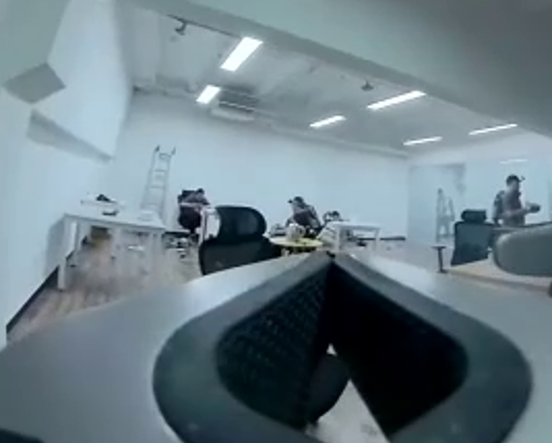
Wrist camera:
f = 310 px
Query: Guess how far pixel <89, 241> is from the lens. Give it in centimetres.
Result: 520.4
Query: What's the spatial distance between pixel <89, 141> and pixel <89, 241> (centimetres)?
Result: 250.2
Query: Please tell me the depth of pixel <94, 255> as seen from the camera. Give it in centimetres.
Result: 455.1
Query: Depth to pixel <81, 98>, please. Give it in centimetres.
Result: 245.1
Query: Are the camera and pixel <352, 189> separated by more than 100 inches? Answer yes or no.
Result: yes
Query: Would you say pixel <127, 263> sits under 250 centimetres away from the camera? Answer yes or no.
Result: no
